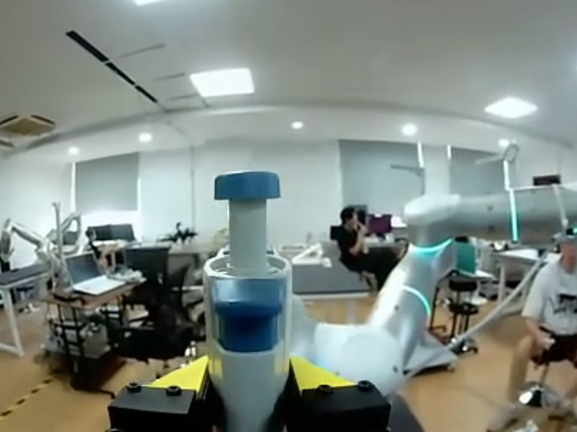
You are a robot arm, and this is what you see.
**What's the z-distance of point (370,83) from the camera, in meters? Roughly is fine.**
About 3.13 m

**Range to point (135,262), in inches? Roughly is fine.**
About 150 in

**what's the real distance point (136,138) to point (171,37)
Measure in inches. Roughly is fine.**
About 105 in

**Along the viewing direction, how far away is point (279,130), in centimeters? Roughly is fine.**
About 483 cm

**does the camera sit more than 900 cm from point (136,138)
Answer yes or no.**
No

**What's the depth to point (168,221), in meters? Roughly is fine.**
About 5.06 m

